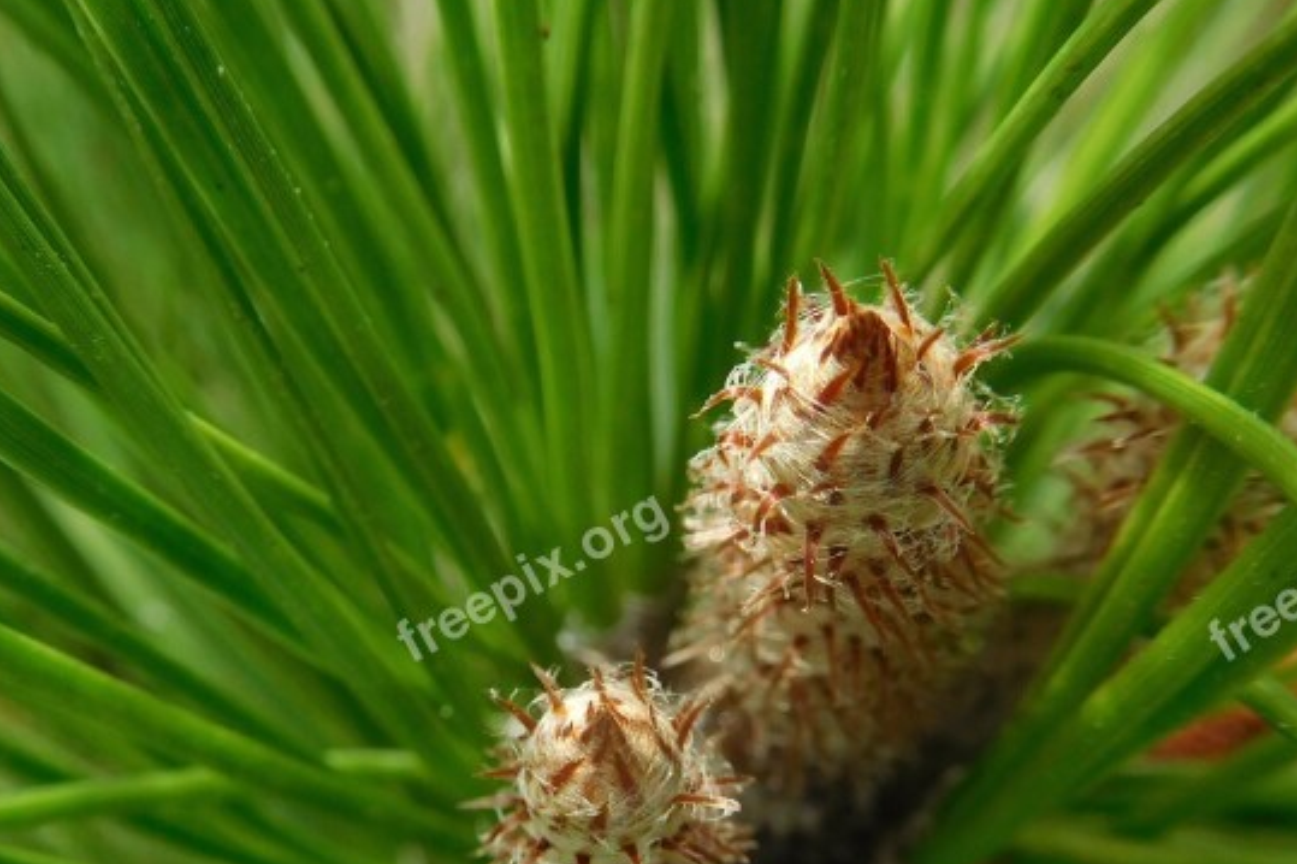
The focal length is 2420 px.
Along the camera's viewing axis, the spot at column 860, row 345 is 9 centimetres out.
Between the spot at column 268, row 845 and the spot at column 838, row 492, the nearer to the camera turns out to be the spot at column 838, row 492.
The young pine cone at column 841, row 549 appears at a camera distance of 10 centimetres.
Measured in 3D, the distance from the spot at column 860, row 345 to the young pine cone at column 841, row 549 is 1 centimetre.
Looking through the camera, the spot at column 499, row 395 is about 12 centimetres away.
The estimated distance from the spot at column 499, row 395 to the spot at column 268, row 845 is 3 centimetres.
